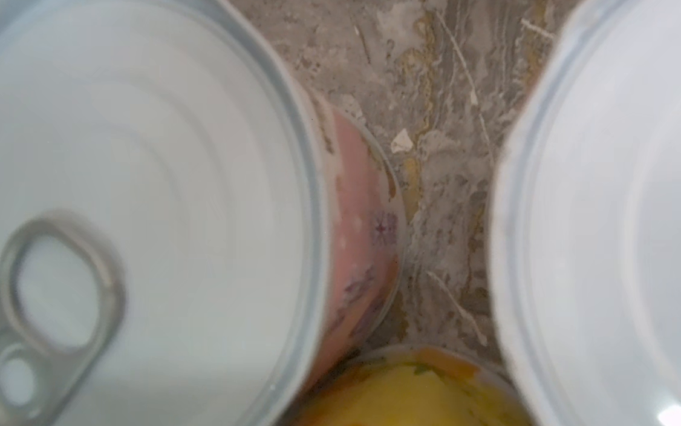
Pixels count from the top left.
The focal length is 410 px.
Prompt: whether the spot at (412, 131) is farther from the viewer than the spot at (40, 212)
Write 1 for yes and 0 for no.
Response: 1

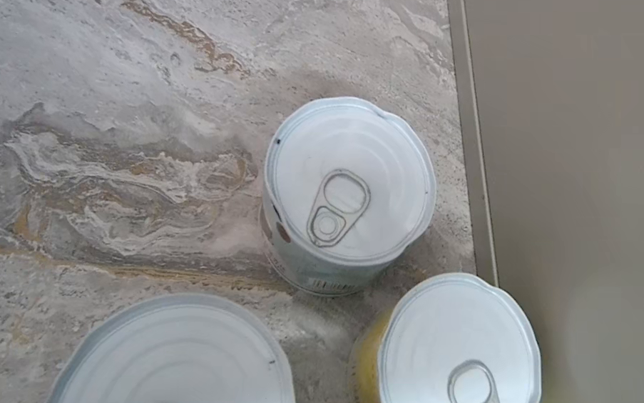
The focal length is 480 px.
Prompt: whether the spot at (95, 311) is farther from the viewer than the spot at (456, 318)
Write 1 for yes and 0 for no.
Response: 1

